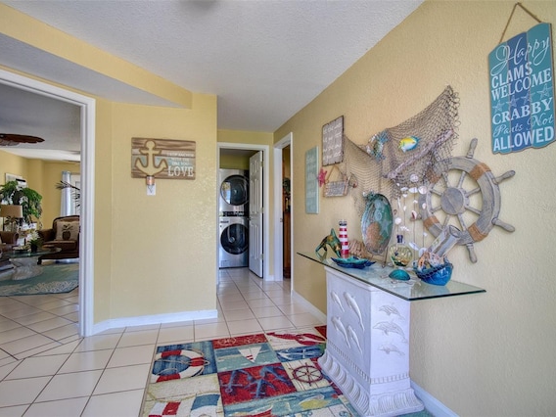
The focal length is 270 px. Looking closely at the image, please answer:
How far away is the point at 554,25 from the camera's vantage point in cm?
105

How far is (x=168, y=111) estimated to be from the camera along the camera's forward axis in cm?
263

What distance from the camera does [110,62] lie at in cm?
199

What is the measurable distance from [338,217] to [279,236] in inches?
74.7

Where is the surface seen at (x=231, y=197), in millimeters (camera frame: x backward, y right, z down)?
(-4979, -887, -213)

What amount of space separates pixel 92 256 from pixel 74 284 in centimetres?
207

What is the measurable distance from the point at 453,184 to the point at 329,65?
4.63ft

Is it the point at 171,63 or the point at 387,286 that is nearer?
the point at 387,286

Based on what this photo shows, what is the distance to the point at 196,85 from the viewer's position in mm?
2542

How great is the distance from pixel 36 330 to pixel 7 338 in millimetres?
197

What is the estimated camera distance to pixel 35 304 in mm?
2963

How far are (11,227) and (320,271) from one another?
626 cm

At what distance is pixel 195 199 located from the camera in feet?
8.93

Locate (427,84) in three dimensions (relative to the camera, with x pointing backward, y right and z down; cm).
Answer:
(-157, 84, -71)

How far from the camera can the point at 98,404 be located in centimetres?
149

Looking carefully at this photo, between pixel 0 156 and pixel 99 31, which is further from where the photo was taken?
pixel 0 156

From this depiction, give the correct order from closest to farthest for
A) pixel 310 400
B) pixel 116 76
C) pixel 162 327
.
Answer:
1. pixel 310 400
2. pixel 116 76
3. pixel 162 327

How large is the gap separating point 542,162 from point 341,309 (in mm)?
1250

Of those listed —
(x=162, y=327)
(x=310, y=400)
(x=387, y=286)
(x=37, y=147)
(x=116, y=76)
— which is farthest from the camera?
(x=37, y=147)

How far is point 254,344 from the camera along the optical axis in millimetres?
2207

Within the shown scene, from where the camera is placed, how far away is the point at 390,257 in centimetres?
172

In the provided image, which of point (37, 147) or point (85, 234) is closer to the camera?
point (85, 234)

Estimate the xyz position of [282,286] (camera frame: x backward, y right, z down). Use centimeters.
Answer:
(-391, 5, 114)
